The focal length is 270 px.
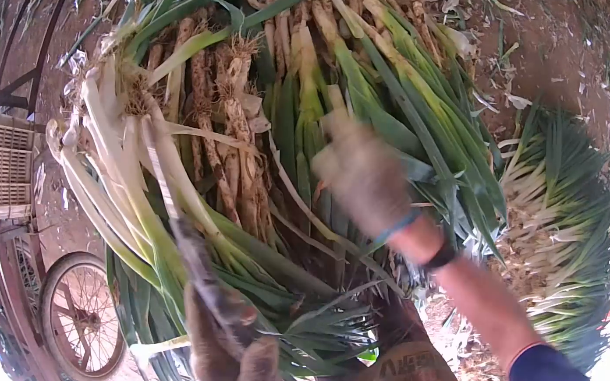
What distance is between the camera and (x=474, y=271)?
0.875 ft

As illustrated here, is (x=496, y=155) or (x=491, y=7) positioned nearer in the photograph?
(x=496, y=155)

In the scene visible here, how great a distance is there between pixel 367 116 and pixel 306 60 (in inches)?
7.26

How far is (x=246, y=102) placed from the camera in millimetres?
470

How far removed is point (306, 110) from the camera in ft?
1.781

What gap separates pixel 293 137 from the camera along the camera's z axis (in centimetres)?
55.4

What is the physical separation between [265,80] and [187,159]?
241 mm

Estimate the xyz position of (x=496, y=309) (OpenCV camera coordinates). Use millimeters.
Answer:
(232, 153, 246)

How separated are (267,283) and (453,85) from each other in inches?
26.47

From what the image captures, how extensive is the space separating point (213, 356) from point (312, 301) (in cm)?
40.6

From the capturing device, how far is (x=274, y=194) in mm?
600

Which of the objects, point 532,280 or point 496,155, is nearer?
point 496,155

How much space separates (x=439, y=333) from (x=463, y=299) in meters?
1.456

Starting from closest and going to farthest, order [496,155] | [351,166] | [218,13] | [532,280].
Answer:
[351,166]
[218,13]
[496,155]
[532,280]

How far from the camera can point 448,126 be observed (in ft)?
1.647

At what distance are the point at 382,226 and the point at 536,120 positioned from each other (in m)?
1.500

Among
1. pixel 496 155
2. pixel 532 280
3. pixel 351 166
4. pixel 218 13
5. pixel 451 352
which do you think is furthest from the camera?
pixel 451 352

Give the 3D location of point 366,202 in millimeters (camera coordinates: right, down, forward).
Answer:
(70, 14, 299)

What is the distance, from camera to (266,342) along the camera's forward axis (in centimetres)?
18.6

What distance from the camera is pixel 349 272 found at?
66.6cm

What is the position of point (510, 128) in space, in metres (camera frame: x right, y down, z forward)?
(1.102, -0.329, 1.112)

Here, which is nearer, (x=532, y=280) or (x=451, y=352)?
(x=532, y=280)

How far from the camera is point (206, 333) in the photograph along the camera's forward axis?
0.206 metres
